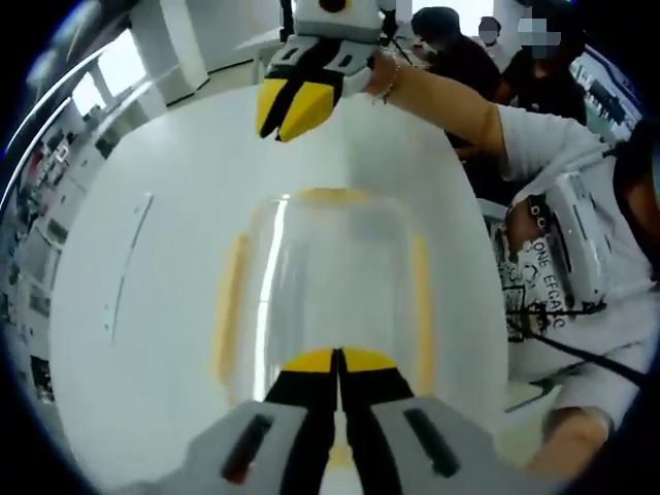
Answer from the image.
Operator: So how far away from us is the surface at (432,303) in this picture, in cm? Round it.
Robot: 20 cm
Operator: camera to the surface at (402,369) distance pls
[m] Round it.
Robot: 0.17 m
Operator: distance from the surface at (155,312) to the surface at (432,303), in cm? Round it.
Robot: 34 cm
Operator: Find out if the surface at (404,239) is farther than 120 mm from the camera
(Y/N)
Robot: Y
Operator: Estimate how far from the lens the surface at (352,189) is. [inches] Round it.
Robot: 11 in
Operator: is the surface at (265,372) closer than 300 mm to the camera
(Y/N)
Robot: Y
